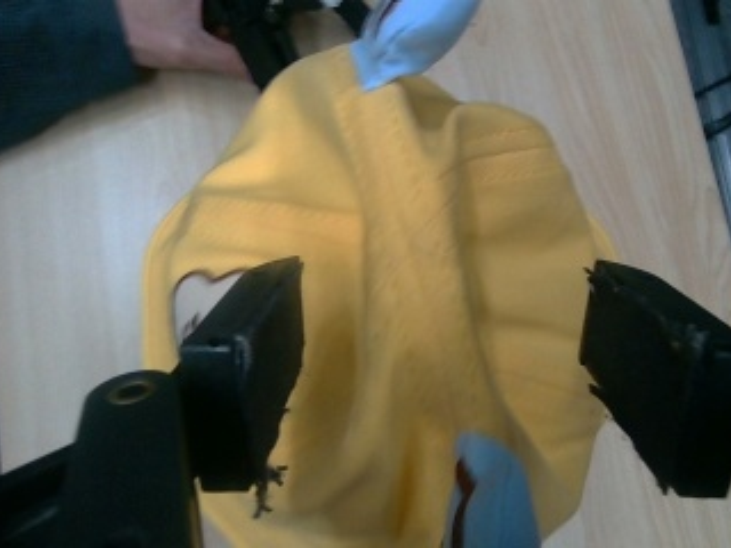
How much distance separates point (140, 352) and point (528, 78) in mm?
385

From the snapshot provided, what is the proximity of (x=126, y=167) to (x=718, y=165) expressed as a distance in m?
1.232

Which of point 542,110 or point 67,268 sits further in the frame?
point 542,110

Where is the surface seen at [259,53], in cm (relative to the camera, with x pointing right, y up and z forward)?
(-7.0, 14.5, 33.1)

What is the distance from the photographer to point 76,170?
1.231ft

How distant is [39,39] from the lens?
324mm

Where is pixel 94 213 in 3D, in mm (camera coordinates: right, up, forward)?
(-197, 44, 373)

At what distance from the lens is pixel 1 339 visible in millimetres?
357

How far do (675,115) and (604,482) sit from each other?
0.331m

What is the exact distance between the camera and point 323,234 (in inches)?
4.88

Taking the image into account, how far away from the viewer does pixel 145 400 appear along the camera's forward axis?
6.9 cm

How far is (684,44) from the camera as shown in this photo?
1.127 m

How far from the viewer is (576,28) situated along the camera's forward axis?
17.23 inches

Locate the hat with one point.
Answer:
[414,284]

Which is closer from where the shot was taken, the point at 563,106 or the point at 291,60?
the point at 291,60

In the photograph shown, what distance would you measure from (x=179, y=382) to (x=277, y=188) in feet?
0.238

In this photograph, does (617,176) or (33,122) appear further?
(617,176)

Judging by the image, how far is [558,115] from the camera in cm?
42.5
